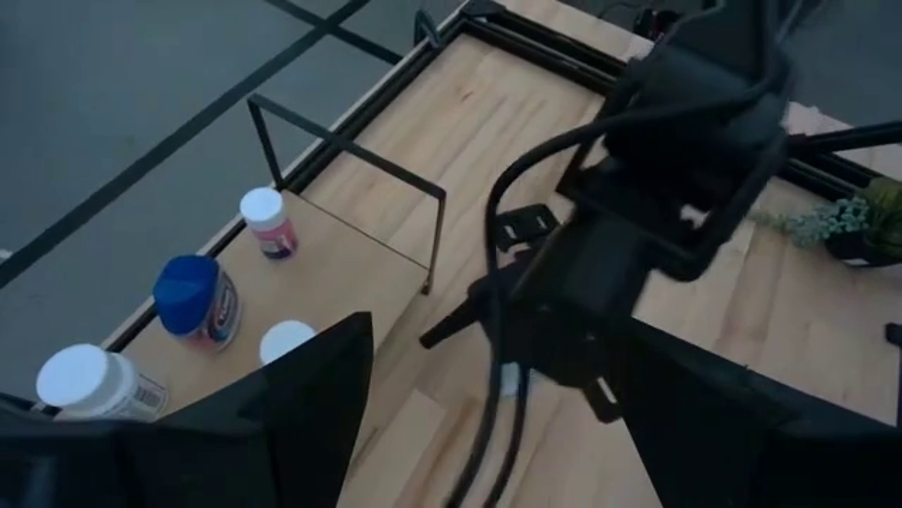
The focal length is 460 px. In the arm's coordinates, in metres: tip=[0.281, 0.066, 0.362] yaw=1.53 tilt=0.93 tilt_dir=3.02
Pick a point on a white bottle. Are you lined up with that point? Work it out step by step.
White bottle: at (92, 383)
Going straight down, the gripper lands at: (424, 498)
Gap right in the image ~ -0.239 m
Gap up in the image ~ 0.056 m
Image right, in the arm's axes = (cos(yaw), sin(yaw)) = (cos(1.53), sin(1.53)) = (0.041, 0.999)
Image up, in the arm's axes = (-sin(yaw), cos(yaw)) = (-0.999, 0.041)
Move = gap right * image right + gap up * image up = -0.239 * (0.041, 0.999) + 0.056 * (-0.999, 0.041) = (-0.066, -0.236) m
Goal = tip + move = (0.281, 0.066) + (-0.066, -0.236) = (0.215, -0.170) m
Distance to move = sqrt((-0.066)**2 + (-0.236)**2) = 0.245 m
Lined up (within 0.02 m)? 0.245 >= 0.02, so no
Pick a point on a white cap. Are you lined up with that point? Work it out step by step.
White cap: at (289, 333)
Going straight down, the gripper lands at: (424, 498)
Gap right in the image ~ -0.119 m
Gap up in the image ~ 0.108 m
Image right, in the arm's axes = (cos(yaw), sin(yaw)) = (cos(1.53), sin(1.53)) = (0.041, 0.999)
Image up, in the arm's axes = (-sin(yaw), cos(yaw)) = (-0.999, 0.041)
Move = gap right * image right + gap up * image up = -0.119 * (0.041, 0.999) + 0.108 * (-0.999, 0.041) = (-0.113, -0.114) m
Goal = tip + move = (0.281, 0.066) + (-0.113, -0.114) = (0.168, -0.048) m
Distance to move = sqrt((-0.113)**2 + (-0.114)**2) = 0.161 m
Lined up (within 0.02 m)? 0.161 >= 0.02, so no
